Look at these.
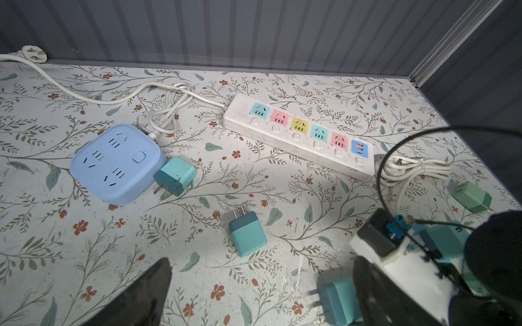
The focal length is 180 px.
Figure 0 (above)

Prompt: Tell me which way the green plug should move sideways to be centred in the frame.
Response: Left.

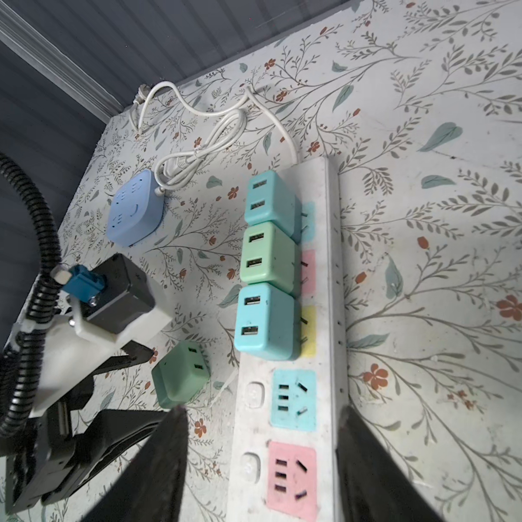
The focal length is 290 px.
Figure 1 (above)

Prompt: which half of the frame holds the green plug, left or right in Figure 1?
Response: Left.

